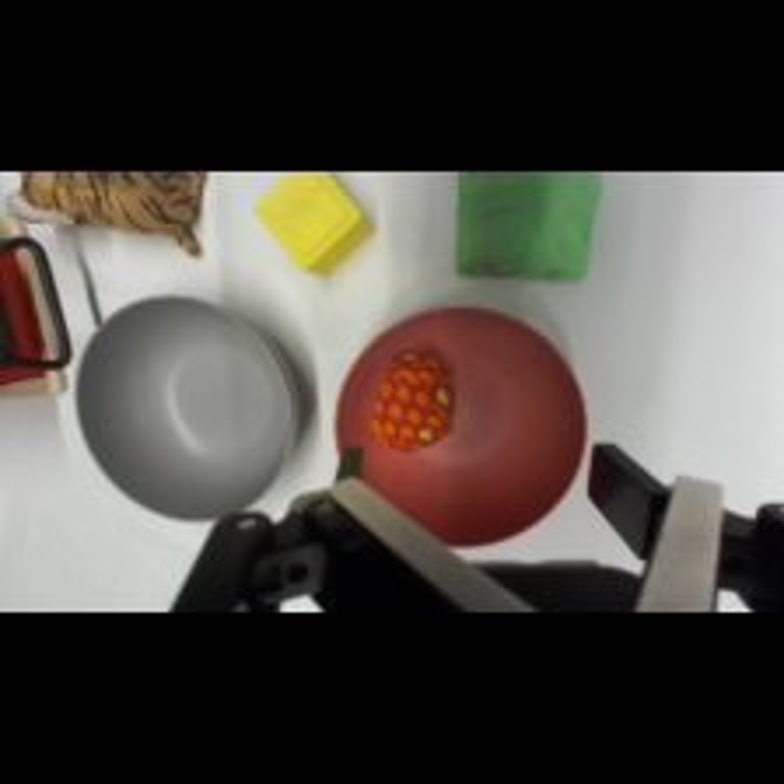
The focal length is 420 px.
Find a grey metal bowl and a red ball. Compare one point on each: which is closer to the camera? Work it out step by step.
Grey metal bowl: at (183, 407), depth ≈ 37.7 cm
Red ball: at (414, 400), depth ≈ 30.8 cm
Compare the depths: 30.8 < 37.7
Closer to the camera: red ball
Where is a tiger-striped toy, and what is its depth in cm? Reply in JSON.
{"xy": [124, 201], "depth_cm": 29.3}
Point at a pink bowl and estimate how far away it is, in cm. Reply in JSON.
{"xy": [516, 439], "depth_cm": 33.5}
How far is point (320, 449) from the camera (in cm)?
37.0
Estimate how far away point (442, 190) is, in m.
0.317
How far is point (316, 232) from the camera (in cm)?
28.8
